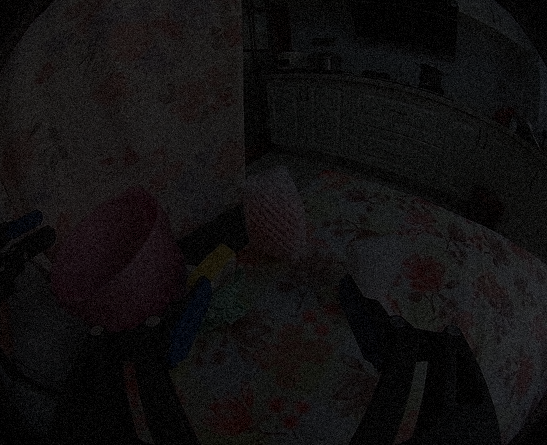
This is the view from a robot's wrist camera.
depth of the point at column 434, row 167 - 116.9 centimetres
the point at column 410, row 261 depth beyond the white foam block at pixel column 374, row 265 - 7.4 centimetres
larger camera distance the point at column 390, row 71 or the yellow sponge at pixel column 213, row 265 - The point at column 390, row 71
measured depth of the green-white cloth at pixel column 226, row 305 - 20.7 centimetres
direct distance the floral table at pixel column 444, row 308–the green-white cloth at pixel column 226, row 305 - 27.4 centimetres
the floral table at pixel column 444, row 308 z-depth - 19.2 centimetres
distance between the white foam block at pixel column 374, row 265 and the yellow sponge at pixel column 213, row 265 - 16.8 centimetres
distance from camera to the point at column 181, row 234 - 54.3 centimetres
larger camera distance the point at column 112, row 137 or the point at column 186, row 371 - The point at column 112, row 137
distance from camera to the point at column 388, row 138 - 127.9 centimetres
